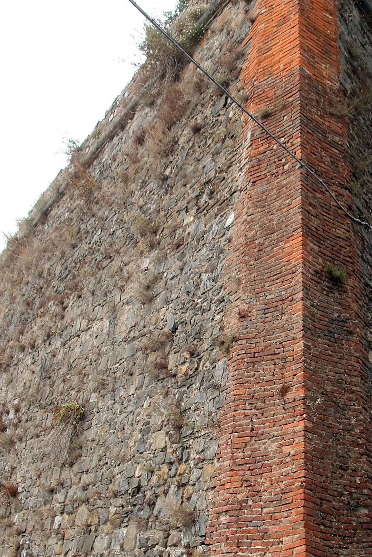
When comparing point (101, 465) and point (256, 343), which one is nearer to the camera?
point (256, 343)

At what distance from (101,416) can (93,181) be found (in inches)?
195

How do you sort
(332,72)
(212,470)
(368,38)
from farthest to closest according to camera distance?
(368,38), (332,72), (212,470)

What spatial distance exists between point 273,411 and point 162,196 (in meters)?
4.38

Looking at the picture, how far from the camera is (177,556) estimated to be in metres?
6.48

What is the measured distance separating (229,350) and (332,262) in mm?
1287

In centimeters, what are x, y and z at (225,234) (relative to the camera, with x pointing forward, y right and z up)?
(776, 42, 46)

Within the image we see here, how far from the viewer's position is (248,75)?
841cm

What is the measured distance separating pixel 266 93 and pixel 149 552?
16.0 feet

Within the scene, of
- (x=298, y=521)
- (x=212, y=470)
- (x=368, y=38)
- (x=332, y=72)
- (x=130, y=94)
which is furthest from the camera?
(x=130, y=94)

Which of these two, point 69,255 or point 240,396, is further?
point 69,255

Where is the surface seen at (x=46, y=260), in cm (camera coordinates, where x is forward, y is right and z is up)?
(1363, -248, 31)

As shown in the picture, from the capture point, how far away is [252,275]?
694cm

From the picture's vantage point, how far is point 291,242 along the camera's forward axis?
22.2 ft

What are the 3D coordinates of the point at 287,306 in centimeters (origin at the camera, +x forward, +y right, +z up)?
(649, 90, -25)

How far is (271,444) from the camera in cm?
595

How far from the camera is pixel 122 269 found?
33.2ft

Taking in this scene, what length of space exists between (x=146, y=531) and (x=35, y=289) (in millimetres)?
7228

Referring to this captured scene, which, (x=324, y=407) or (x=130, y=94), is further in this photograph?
(x=130, y=94)

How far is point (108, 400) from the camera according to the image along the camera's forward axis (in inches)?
352

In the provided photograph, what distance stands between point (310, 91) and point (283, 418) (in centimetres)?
360

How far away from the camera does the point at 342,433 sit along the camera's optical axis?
6.02 m

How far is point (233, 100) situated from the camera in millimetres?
7476
